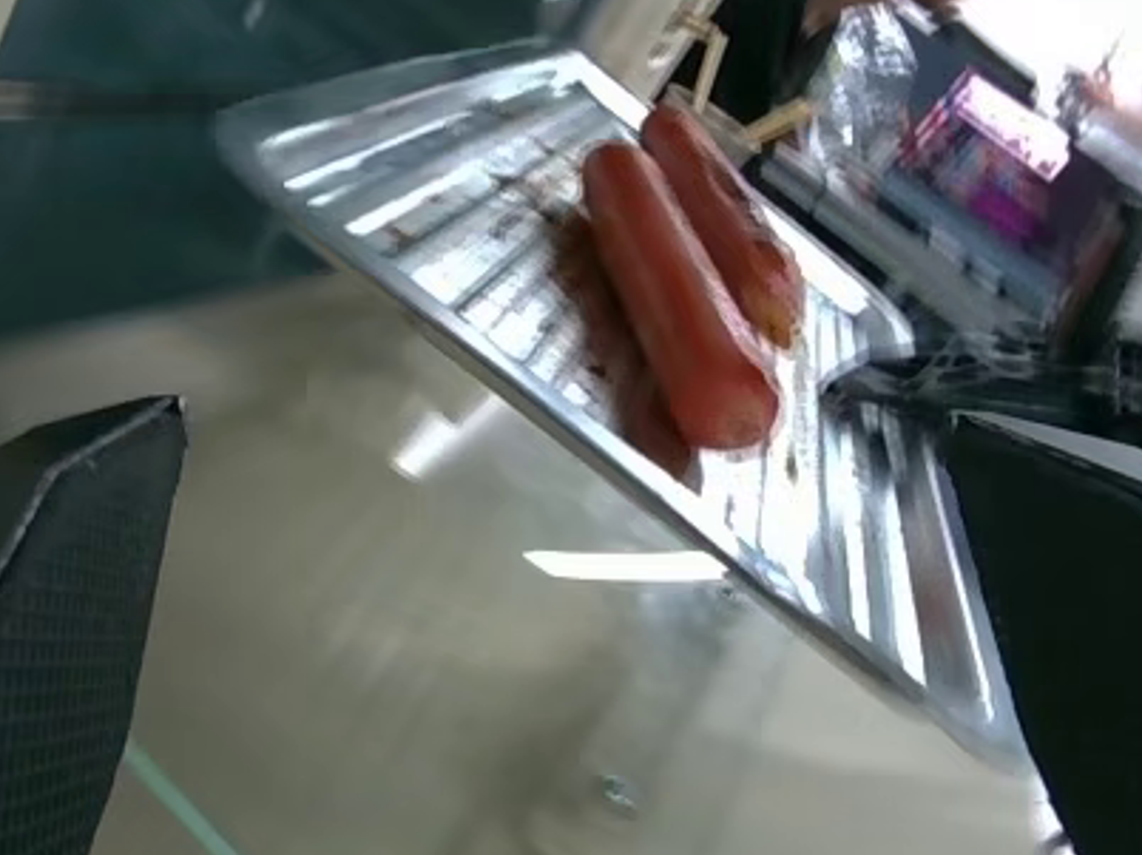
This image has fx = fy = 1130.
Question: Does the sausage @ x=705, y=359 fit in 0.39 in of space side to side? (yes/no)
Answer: no

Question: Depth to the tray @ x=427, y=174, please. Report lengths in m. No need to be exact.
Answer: 0.27 m

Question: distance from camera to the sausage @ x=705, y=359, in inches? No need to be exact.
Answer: 9 in

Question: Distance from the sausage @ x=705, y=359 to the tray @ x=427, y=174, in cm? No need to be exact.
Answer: 8 cm

